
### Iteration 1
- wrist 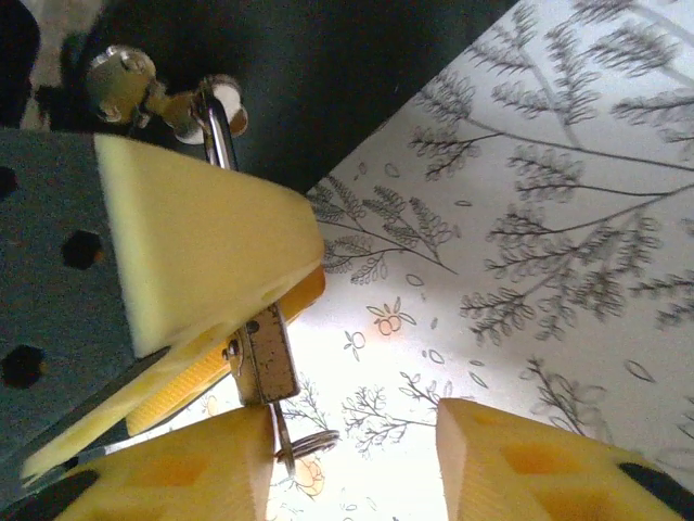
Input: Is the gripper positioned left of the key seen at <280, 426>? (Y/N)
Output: N
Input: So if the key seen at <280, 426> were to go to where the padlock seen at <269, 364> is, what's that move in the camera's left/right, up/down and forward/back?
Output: left: 0.0 inches, then up: 0.6 inches, then back: 0.4 inches

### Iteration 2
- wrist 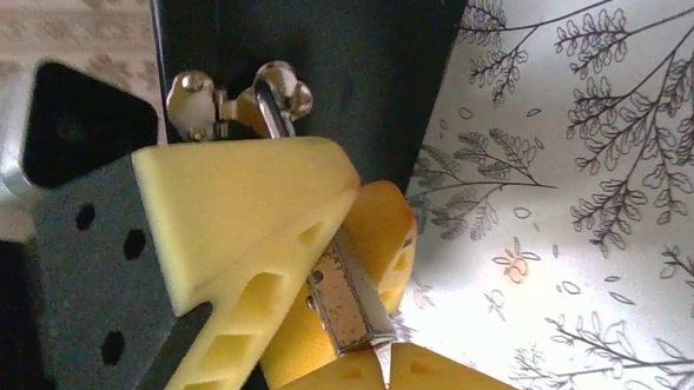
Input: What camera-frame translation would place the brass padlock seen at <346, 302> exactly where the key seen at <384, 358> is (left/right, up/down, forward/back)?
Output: right: 0.3 inches, then down: 0.4 inches, then back: 0.2 inches

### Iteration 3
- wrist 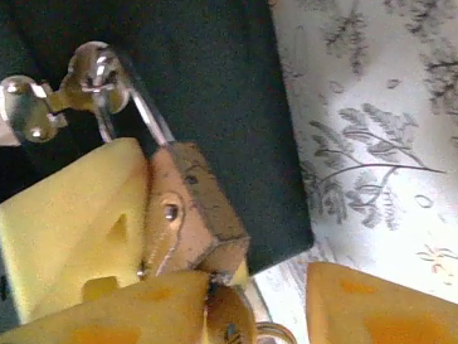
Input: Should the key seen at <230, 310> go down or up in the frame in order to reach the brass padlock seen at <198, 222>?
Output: up
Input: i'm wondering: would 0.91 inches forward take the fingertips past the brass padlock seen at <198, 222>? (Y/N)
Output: Y
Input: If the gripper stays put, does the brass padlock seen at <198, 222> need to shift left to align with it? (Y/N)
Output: N
